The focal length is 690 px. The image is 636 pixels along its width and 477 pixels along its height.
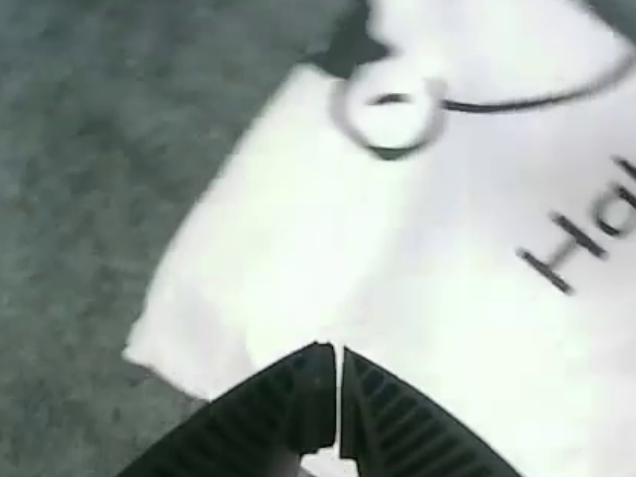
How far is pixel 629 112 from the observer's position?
7.86 inches

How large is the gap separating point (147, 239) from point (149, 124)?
0.034 metres

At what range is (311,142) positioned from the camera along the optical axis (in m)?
0.206

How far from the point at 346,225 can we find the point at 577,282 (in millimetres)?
75

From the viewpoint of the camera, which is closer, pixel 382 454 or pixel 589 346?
pixel 382 454

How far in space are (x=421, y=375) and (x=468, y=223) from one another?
53 millimetres

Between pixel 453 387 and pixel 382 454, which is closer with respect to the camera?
pixel 382 454

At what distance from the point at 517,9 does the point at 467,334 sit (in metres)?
0.099

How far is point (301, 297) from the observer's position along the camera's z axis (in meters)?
0.218

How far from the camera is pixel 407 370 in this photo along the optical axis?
224 millimetres

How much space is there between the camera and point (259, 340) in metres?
0.221

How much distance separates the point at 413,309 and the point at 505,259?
0.108 feet

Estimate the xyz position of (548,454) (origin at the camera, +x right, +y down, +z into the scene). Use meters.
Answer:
(0.078, 0.073, 0.230)

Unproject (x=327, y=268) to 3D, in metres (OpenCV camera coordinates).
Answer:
(0.003, 0.009, 0.215)

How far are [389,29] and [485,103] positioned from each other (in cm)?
3.5

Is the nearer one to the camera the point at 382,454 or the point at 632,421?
the point at 382,454

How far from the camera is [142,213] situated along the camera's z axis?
0.210 meters

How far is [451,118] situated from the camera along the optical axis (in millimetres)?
202

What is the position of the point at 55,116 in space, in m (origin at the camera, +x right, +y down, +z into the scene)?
(-0.074, -0.034, 0.203)

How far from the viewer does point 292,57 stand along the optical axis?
0.657 feet

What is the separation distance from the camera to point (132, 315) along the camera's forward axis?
8.51 inches
